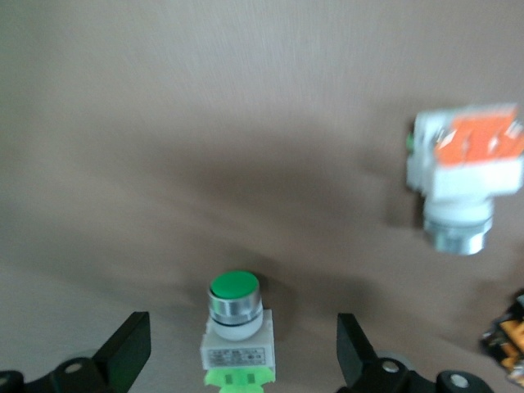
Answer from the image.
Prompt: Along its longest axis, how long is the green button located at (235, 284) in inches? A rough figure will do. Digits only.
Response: 1

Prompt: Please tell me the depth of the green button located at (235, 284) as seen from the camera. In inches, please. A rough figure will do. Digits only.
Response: 7

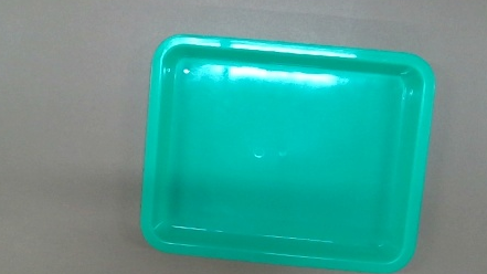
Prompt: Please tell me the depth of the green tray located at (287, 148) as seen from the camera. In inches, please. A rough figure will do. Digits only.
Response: 21

